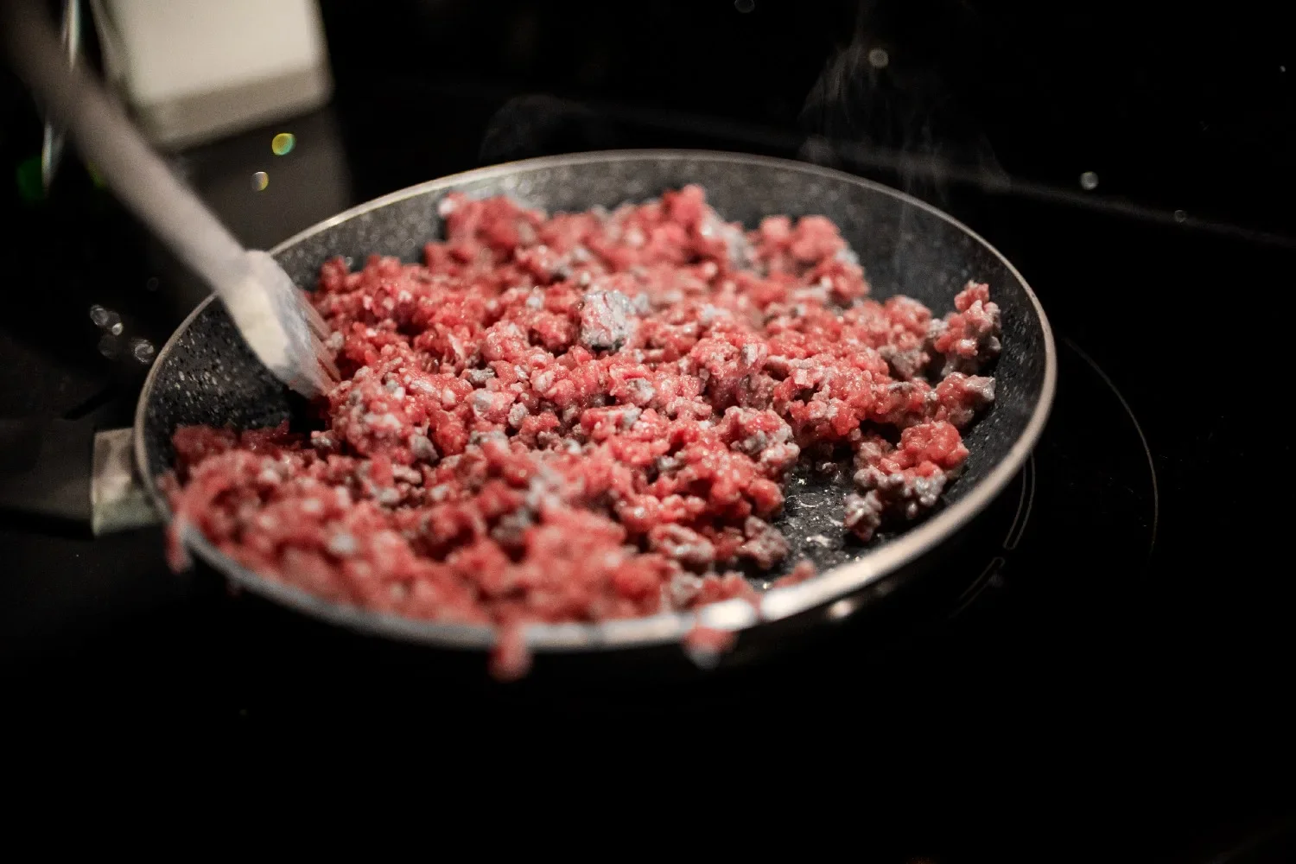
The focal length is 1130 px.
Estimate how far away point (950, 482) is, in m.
0.364
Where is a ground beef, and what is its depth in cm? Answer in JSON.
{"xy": [587, 420], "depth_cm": 36.8}
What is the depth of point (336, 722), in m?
0.322
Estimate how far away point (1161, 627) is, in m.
0.333
